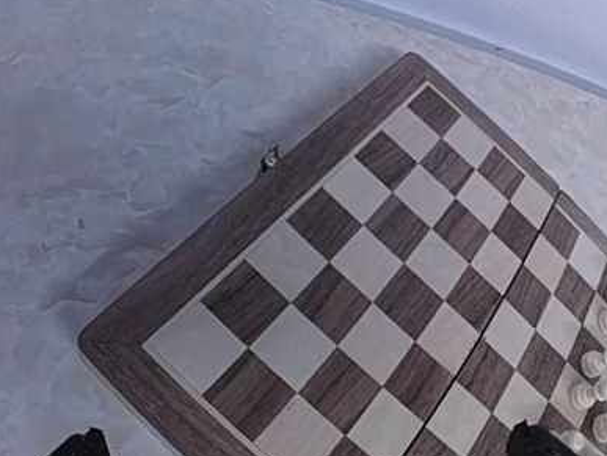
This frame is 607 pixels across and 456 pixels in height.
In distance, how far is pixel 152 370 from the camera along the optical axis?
224mm

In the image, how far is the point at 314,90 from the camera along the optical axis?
0.354m

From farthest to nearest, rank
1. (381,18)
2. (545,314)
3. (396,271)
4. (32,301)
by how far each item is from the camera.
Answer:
(381,18) → (545,314) → (396,271) → (32,301)

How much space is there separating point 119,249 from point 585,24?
1.479ft

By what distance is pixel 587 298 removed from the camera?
1.069 ft

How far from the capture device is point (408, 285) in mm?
285

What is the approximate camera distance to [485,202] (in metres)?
0.328

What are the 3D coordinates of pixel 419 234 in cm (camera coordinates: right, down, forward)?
(6.4, 0.4, 30.1)

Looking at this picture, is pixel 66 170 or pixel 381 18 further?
pixel 381 18

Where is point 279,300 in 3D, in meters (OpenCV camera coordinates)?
(-0.011, 0.034, 0.257)

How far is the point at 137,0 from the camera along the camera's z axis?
0.339 metres

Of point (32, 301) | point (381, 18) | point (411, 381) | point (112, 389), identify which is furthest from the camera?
point (381, 18)

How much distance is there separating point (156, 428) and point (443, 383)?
0.140 metres

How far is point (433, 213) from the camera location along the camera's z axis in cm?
31.0

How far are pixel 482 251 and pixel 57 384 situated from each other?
0.238 metres

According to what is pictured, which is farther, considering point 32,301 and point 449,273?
point 449,273

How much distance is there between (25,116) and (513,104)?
1.181 ft

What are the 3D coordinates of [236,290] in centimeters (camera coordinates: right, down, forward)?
(-3.1, 2.9, 25.2)

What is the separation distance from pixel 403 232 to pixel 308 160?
0.065 metres

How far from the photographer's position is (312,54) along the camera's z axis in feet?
1.206

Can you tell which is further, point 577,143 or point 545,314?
point 577,143

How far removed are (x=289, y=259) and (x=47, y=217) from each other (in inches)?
4.88

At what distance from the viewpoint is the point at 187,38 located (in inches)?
13.33
